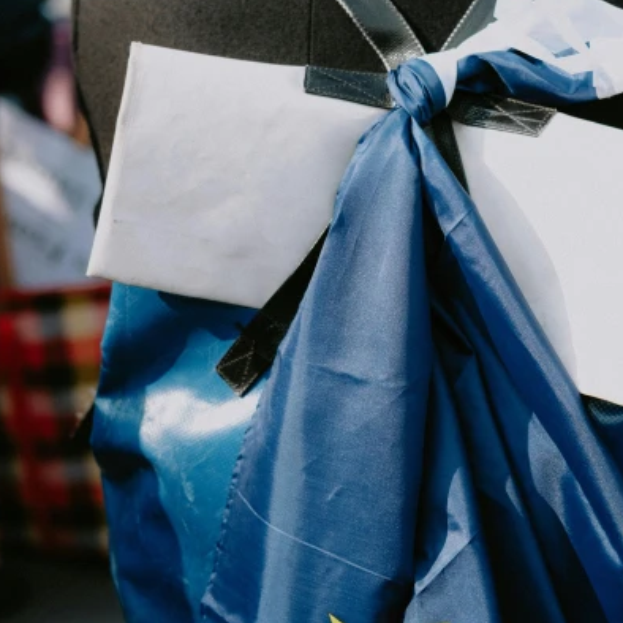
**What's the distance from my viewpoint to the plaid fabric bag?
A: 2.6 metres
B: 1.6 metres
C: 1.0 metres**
A: 2.6 metres

